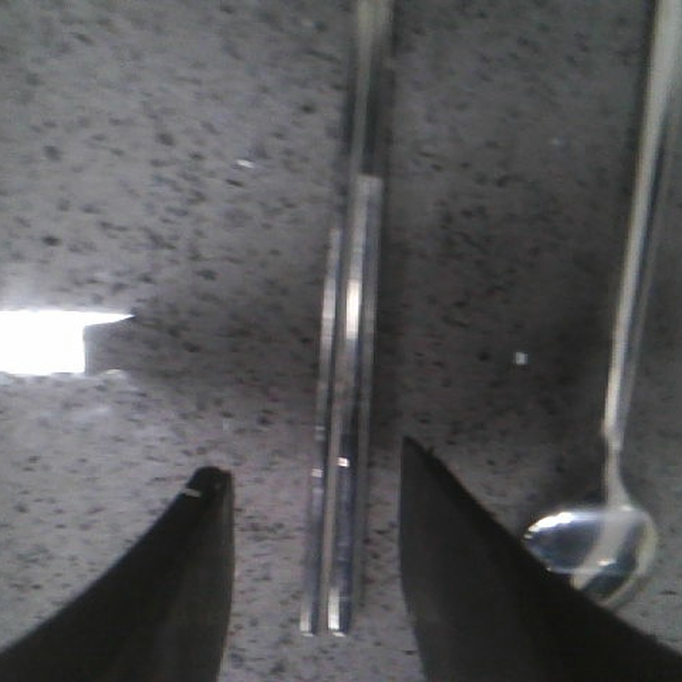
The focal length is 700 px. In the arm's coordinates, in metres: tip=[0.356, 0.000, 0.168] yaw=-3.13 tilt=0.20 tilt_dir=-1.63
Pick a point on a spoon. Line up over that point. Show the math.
Spoon: pixel (598, 540)
Spot straight below the gripper: (320, 419)
Error right in the picture ≈ 0.071 m
Error up in the picture ≈ -0.035 m
Picture right, in the arm's axes = (cos(yaw), sin(yaw)) = (cos(-3.13), sin(-3.13)) = (-1.000, -0.012)
Picture up, in the arm's axes = (-sin(yaw), cos(yaw)) = (0.012, -1.000)
Move = error right × picture right + error up × picture up = 0.071 × (-1.000, -0.012) + (-0.035) × (0.012, -1.000) = (-0.071, 0.034) m
New position = tip + move = (0.356, 0.000) + (-0.071, 0.034) = (0.285, 0.034) m
Length of the move = √((-0.071)² + 0.034²) = 0.079 m
Lined up before moving (within 0.02 m)? 0.079 ≥ 0.02, so no
